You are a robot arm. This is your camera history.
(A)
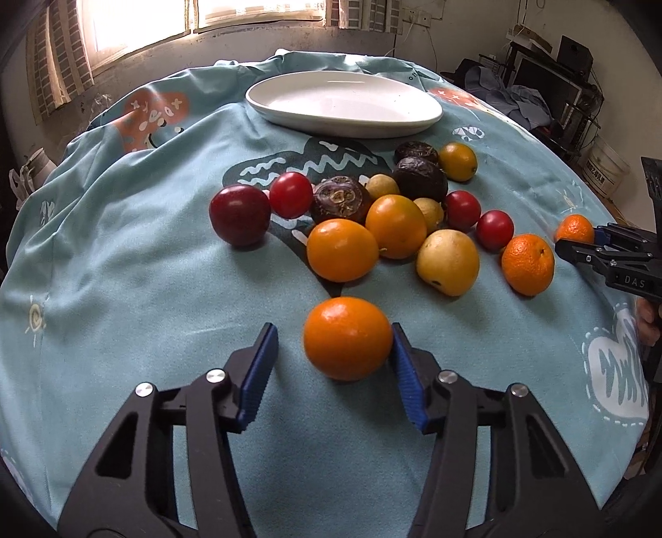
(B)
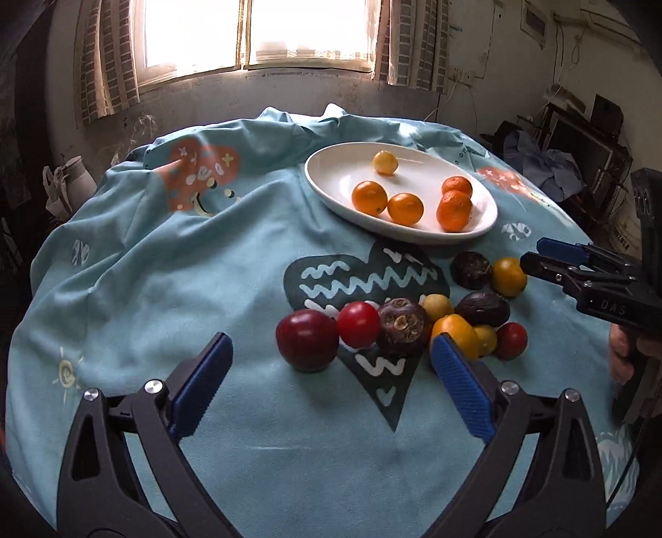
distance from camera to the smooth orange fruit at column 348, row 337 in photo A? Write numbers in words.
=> nine centimetres
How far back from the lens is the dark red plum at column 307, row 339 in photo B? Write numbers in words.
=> fourteen centimetres
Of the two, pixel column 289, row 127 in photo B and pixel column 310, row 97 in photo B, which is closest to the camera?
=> pixel column 289, row 127 in photo B
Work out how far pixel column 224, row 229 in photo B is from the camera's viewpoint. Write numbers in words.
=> twenty-four centimetres
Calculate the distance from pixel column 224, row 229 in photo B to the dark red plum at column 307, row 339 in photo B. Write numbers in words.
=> sixteen centimetres
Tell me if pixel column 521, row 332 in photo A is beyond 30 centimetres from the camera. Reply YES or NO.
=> NO
